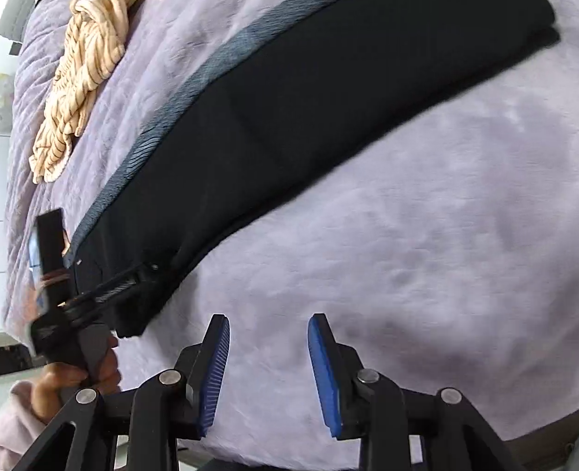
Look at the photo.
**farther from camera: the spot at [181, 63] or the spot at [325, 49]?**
spot at [181, 63]

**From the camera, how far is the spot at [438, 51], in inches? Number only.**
5.5

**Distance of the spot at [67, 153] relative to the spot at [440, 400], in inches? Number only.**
30.0

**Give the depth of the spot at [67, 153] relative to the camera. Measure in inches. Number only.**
20.0

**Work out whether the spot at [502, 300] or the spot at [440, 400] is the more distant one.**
spot at [502, 300]

